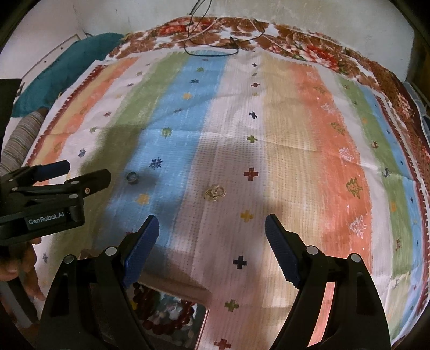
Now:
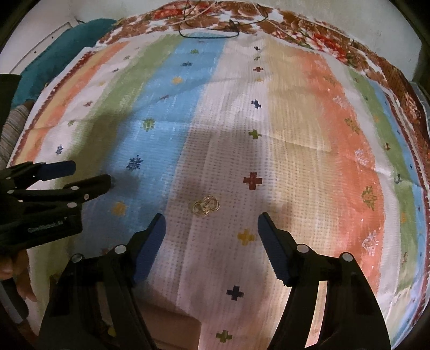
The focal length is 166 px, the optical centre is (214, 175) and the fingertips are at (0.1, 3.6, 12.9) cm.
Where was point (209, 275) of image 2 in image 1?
[218, 247]
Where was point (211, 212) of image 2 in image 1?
[219, 197]
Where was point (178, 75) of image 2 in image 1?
[188, 91]
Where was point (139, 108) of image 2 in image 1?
[157, 119]
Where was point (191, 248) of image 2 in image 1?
[204, 225]
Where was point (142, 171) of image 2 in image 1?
[163, 168]
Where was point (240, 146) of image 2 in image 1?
[240, 148]
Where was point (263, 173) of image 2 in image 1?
[259, 167]
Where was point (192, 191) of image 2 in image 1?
[204, 183]
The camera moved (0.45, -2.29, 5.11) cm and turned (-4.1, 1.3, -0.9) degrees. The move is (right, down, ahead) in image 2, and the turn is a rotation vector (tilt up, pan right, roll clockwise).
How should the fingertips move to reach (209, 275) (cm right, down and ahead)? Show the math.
Match in image 1: (218, 247)
Lens distortion: too large to triangulate
Estimated depth: about 13.5 cm
Right of the camera: about -0.5 cm
Down from the camera: about 9.3 cm
Offset = (right, down, depth) - fingertips = (-0.5, 9.3, 13.5) - (0.1, 3.6, 12.9) = (-0.6, 5.7, 0.6) cm
Is that point where the fingertips would close? no
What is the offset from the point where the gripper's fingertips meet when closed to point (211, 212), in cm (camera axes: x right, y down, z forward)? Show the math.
Match in image 1: (219, 197)
Lens distortion: small
Corrected for the turn = (219, 197) rotated by (4.1, -1.3, 0.9) degrees = (215, 185)
Parallax in y = 185 - 212 = -27 px
Pixels from centre = 185 - 175 = 10 px
Depth = (focal length * move down - pixels from centre * move ahead) / parallax = (166 * (-2.29) - 10 * 5.11) / (-27) = (-380.14 - 51.1) / (-27) = -431.24 / (-27) = 16.0 cm
Right of the camera = (x - centre x) * depth / focal length = (211 - 214) * 16.0 / 166 = -0.3 cm
Down from the camera = (y - centre y) * depth / focal length = (212 - 175) * 16.0 / 166 = 3.6 cm
Offset = (right, down, depth) - fingertips = (-0.3, 3.6, 16.0) - (0.1, 3.6, 12.9) = (-0.4, 0.0, 3.1) cm
Is that point where the fingertips would close? no
